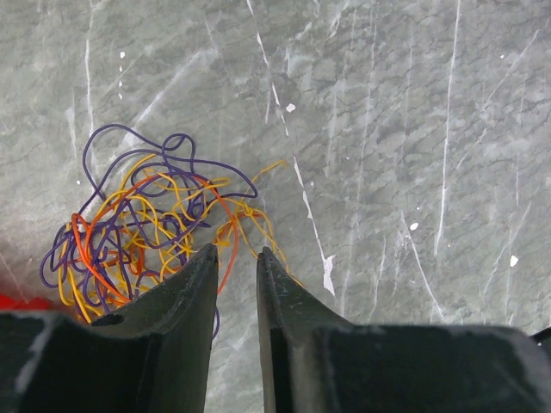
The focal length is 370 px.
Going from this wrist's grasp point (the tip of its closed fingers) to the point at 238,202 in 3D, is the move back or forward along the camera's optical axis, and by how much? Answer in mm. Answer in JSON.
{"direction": "forward", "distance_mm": 130}

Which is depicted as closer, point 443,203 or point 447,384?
point 447,384

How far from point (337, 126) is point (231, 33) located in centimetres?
10.8

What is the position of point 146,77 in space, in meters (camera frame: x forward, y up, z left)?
(0.261, 0.092, 0.093)

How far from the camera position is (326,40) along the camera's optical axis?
0.30m

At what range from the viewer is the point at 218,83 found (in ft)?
0.90

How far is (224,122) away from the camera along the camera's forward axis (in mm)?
276

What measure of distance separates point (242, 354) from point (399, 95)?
0.801ft

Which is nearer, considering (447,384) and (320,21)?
(447,384)

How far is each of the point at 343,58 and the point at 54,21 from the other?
21.2 centimetres

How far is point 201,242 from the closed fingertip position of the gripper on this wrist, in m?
0.13

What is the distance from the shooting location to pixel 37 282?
0.802 feet

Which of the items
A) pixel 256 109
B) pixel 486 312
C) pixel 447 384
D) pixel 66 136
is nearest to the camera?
pixel 447 384

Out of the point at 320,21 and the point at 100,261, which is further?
the point at 320,21

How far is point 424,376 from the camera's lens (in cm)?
3.2

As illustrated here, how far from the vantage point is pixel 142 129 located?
261mm

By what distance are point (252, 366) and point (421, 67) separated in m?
0.28

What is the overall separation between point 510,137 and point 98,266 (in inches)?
14.20

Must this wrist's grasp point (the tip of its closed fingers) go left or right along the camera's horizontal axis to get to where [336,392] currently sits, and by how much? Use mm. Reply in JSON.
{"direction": "right", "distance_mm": 20}

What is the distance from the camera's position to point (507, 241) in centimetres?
34.3

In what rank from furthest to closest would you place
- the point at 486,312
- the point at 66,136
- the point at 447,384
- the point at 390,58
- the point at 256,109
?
the point at 486,312
the point at 390,58
the point at 256,109
the point at 66,136
the point at 447,384

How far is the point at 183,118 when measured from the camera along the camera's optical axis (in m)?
0.27

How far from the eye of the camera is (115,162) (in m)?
0.26

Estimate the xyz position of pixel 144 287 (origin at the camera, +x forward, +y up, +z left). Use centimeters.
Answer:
(26.2, -5.9, 9.5)

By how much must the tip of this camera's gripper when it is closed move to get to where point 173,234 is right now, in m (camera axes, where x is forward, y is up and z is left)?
(0.117, -0.002, 0.059)

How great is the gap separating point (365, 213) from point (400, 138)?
0.228ft

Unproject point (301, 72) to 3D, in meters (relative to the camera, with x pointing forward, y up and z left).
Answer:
(0.291, 0.104, -0.020)
